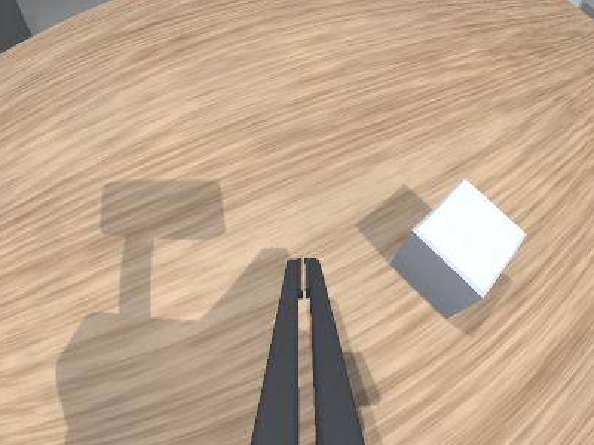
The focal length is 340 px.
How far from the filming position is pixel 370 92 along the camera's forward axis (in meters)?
0.20

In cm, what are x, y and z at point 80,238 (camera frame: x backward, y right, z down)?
(-15.4, -11.4, 1.2)

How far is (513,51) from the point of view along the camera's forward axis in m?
0.24

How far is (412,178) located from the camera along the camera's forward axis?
17.1cm

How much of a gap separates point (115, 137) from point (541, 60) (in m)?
0.37

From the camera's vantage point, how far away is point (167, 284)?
0.14 metres

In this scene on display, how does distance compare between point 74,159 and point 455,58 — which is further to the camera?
point 455,58

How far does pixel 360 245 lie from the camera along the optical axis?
0.15 m

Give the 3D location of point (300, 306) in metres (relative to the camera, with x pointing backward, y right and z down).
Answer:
(-0.141, 0.002, 0.036)

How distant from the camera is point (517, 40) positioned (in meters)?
0.25

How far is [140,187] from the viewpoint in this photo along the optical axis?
169 mm

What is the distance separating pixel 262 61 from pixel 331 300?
171 mm

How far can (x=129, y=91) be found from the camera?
0.680 ft

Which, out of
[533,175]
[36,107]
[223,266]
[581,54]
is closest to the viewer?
[223,266]

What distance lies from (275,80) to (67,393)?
0.22 m

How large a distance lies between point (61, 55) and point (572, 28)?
605 mm

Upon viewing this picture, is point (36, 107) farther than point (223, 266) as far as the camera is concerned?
Yes

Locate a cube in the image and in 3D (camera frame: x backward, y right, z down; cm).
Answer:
[458, 249], at (-11.3, 5.8, 1.1)
